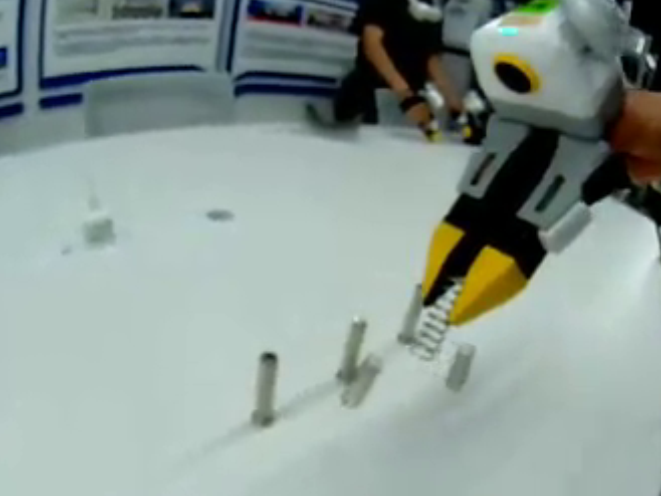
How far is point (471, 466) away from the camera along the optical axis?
0.26m

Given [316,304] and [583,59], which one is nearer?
[583,59]

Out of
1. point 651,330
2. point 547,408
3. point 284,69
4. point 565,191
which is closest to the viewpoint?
point 565,191

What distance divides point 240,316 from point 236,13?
2.20m

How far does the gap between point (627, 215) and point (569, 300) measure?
41.28 inches

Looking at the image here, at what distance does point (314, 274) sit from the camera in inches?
18.36

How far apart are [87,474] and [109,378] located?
0.09 metres

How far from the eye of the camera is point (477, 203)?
23.2 cm

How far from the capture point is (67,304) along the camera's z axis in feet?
1.14

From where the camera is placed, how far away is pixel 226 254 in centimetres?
47.6

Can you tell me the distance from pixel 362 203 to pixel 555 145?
0.49m

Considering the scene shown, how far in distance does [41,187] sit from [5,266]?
0.28m

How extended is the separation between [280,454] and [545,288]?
18.07 inches

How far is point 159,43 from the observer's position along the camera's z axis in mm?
1871

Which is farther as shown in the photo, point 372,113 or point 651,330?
point 372,113

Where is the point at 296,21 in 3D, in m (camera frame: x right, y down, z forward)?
(-0.188, -1.379, 2.308)

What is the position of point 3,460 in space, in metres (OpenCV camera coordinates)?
(-0.215, 0.127, 0.190)

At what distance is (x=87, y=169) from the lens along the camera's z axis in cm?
69.2

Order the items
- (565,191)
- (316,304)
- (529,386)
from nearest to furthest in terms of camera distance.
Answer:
(565,191) < (529,386) < (316,304)

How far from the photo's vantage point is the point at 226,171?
744 mm

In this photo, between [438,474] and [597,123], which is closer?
[597,123]

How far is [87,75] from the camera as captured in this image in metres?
1.70

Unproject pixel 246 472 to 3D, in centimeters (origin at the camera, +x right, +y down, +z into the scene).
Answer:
(-5.2, 13.7, 23.2)
